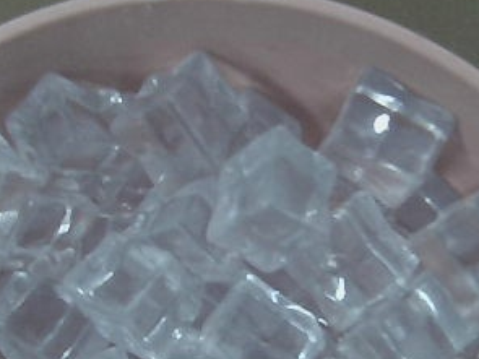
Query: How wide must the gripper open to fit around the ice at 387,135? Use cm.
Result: Close to 2.4cm.
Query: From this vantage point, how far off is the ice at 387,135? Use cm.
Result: Looks like 17.3cm.
